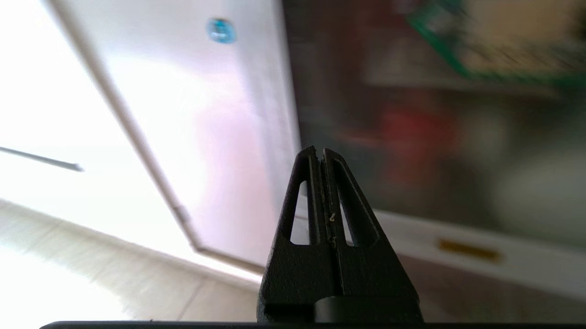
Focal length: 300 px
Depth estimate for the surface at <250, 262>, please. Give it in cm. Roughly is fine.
134 cm

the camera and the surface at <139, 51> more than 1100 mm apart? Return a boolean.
false

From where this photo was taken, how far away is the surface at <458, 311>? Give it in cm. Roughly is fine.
60 cm

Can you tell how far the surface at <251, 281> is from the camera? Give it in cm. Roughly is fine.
139 cm

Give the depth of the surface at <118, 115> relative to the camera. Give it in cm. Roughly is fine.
95 cm

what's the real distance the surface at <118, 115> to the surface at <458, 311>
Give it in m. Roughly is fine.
1.06 m

